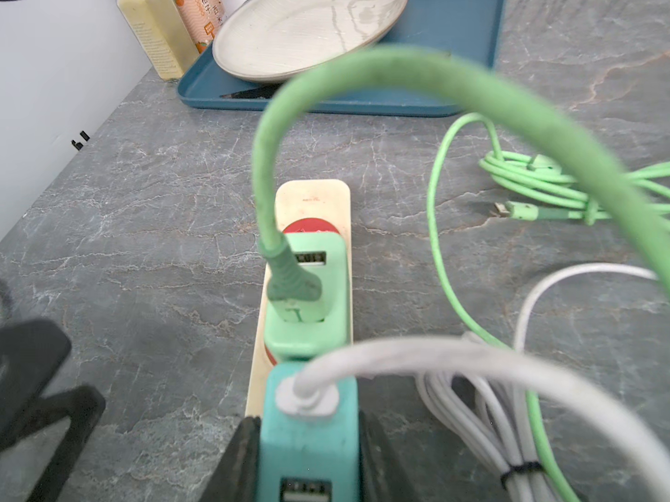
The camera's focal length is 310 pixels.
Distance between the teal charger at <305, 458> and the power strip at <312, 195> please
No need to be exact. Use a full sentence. The teal charger at <305, 458> and the power strip at <312, 195> are 5 inches apart.
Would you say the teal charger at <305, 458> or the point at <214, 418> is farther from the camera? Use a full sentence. Depth comparison of the teal charger at <305, 458> and the point at <214, 418>: the farther is the point at <214, 418>.
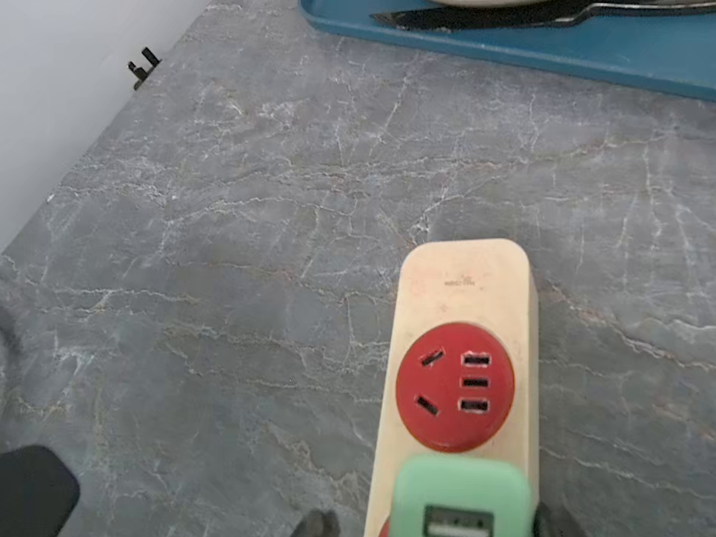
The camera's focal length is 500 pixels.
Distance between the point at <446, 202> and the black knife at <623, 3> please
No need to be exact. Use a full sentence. The point at <446, 202> and the black knife at <623, 3> are 5 inches apart.
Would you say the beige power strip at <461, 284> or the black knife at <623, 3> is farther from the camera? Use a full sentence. Depth comparison of the beige power strip at <461, 284> and the black knife at <623, 3>: the farther is the black knife.
